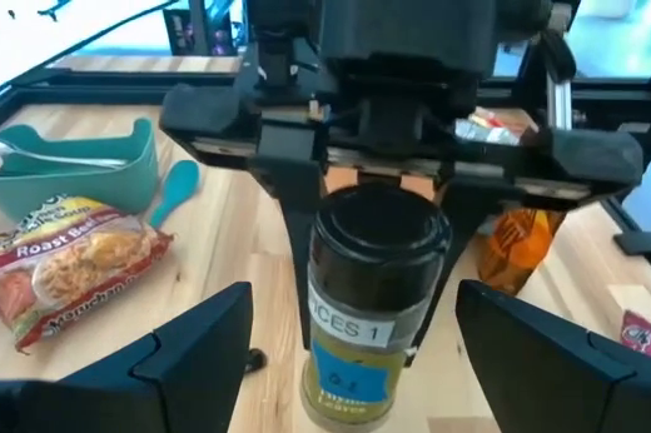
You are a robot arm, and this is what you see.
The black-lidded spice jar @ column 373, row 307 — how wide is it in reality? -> About 0.040m, judging by the image.
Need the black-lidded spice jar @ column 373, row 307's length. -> Around 0.093m, longest side.
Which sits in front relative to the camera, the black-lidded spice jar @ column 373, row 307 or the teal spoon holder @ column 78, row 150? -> The black-lidded spice jar is in front.
